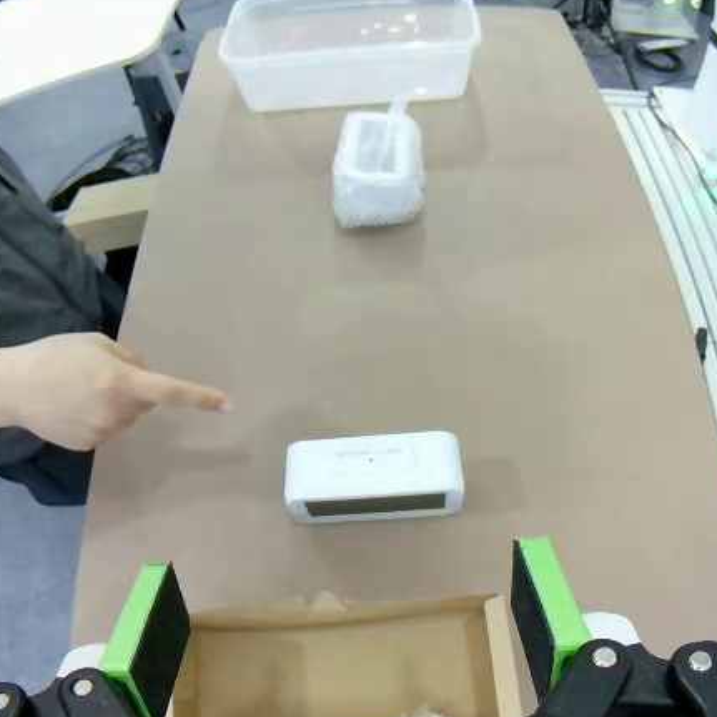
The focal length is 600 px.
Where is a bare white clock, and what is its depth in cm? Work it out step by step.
Pixel: (371, 474)
Endpoints: (285, 483), (461, 472)
Size in pixels = sqrt((461 - 285)^2 + (483 - 472)^2) = 176 px
Actual size ≈ 13.1 cm
Depth = focal length * actual size / size in pixels = 600 * 13.1 / 176 = 44.7 cm
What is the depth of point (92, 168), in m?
2.12
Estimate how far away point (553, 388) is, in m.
0.53
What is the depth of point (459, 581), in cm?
47.1
